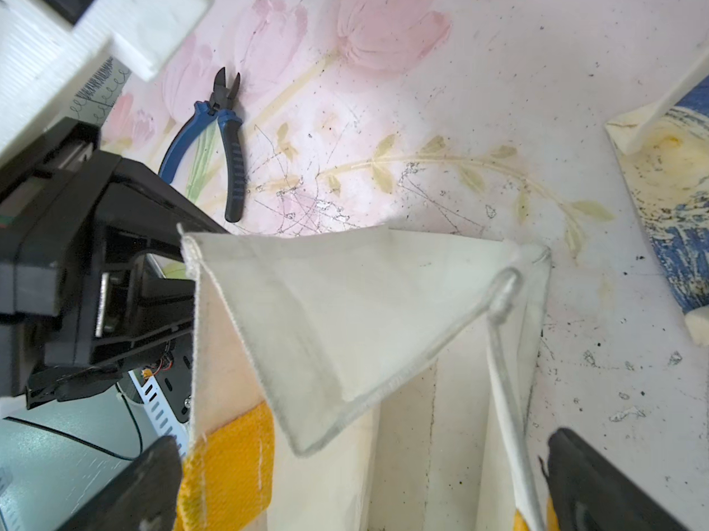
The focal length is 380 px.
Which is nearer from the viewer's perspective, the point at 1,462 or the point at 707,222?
the point at 707,222

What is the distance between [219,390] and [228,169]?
30.7cm

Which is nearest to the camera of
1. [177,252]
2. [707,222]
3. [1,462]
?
[177,252]

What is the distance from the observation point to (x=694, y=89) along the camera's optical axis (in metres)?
0.164

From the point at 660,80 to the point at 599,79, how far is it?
0.036 metres

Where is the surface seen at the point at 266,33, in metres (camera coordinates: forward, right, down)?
(0.381, -0.092, -0.227)

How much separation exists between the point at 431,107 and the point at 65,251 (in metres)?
0.284

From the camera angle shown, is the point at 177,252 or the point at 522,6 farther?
the point at 522,6

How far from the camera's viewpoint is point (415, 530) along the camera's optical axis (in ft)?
1.104

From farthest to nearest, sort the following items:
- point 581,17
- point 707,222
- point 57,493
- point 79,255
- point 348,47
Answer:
point 57,493
point 348,47
point 581,17
point 707,222
point 79,255

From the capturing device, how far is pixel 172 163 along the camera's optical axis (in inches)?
17.18

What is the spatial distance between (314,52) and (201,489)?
13.80 inches

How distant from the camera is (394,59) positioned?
1.066 feet

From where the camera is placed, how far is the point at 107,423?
508 millimetres

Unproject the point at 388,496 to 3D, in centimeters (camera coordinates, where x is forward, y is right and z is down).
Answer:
(34.4, 3.0, 18.9)

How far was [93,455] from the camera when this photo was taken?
52.3 centimetres

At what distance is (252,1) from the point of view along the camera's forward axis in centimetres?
38.6

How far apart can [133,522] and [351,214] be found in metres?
0.289

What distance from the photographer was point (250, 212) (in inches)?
15.77

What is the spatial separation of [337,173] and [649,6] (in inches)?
10.24

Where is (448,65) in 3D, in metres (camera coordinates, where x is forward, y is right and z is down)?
(0.305, 0.079, -0.157)

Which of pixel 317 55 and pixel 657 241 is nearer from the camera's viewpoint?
pixel 657 241

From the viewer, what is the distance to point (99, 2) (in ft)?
0.305
